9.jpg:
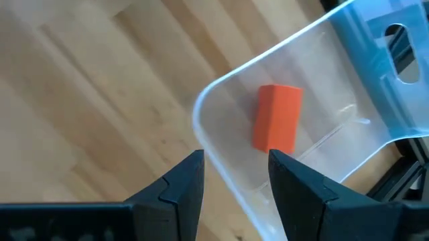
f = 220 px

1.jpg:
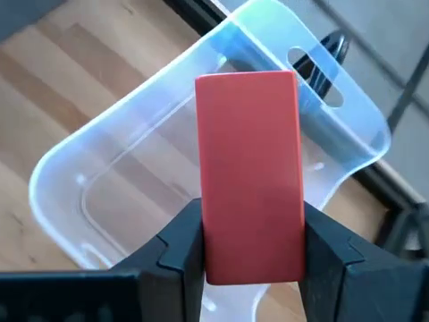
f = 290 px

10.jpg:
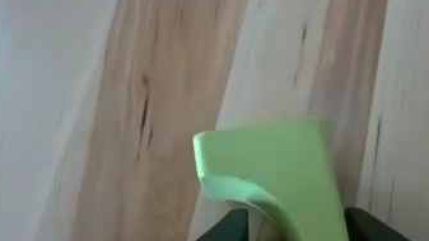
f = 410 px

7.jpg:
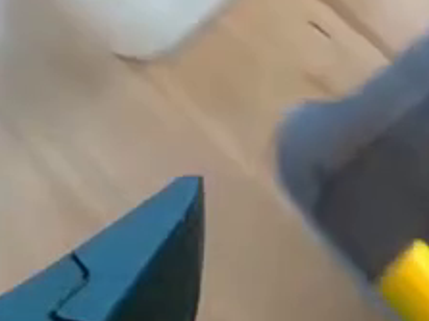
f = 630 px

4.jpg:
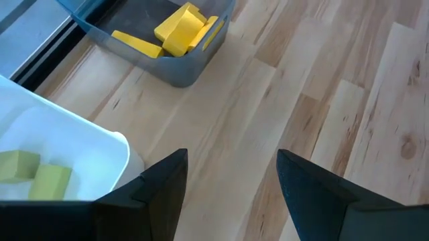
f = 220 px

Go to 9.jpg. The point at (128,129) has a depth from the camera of eight inches.
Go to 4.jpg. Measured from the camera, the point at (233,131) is eleven inches away.
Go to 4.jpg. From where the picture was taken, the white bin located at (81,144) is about ten inches away.
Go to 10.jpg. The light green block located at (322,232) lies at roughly three inches from the camera.
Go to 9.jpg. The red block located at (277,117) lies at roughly eight inches from the camera.
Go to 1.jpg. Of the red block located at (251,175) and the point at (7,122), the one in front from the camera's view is the red block located at (251,175).
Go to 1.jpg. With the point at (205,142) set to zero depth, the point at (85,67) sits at six inches.
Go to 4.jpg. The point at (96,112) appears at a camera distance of eleven inches.
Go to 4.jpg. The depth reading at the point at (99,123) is eleven inches.
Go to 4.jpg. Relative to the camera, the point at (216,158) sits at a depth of ten inches.
